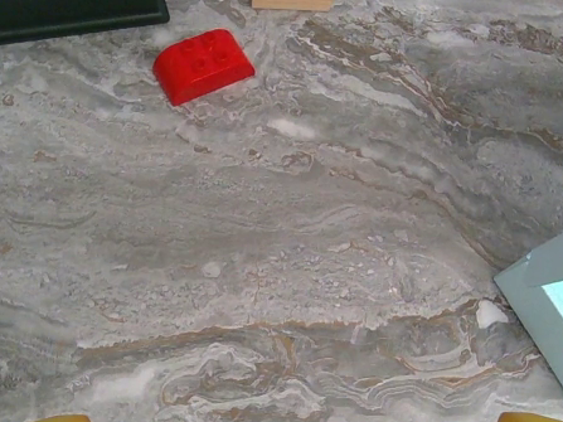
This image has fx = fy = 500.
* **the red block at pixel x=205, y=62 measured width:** 0.036 metres
